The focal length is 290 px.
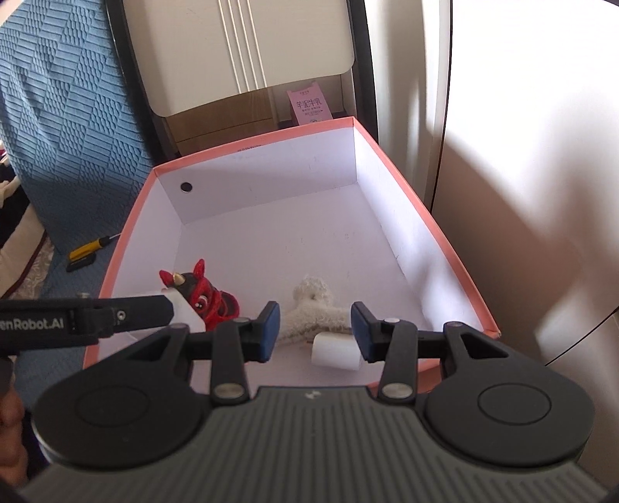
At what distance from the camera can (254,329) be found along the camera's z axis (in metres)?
0.097

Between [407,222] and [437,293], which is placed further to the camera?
[407,222]

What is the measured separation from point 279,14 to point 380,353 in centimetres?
38.9

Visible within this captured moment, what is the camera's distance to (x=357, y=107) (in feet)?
1.289

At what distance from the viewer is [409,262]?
300 mm

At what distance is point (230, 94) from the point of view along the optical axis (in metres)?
0.347

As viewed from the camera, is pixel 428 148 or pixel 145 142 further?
pixel 428 148

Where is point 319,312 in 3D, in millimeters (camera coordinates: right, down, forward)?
(5, 68, 266)

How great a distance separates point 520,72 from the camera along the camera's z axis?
0.205m

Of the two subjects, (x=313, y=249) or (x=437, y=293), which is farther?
(x=313, y=249)

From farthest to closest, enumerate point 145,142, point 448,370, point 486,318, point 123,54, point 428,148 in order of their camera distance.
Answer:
point 428,148, point 145,142, point 123,54, point 486,318, point 448,370

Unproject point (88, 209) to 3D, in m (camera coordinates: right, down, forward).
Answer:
(-0.435, -0.059, 0.425)

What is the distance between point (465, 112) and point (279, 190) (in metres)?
0.302

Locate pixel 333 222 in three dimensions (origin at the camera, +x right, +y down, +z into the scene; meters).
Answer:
(0.027, -0.025, 0.402)

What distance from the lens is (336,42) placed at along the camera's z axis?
0.322m

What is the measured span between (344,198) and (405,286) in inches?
6.97

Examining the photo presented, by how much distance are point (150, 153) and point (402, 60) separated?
47.2cm

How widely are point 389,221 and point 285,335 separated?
0.591 ft

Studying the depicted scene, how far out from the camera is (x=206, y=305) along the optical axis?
259 mm

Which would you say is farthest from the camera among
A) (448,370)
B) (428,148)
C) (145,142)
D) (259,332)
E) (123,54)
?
(428,148)

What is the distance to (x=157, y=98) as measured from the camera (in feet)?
1.060

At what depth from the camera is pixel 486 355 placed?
0.071m

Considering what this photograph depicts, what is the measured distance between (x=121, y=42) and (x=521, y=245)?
0.586 meters
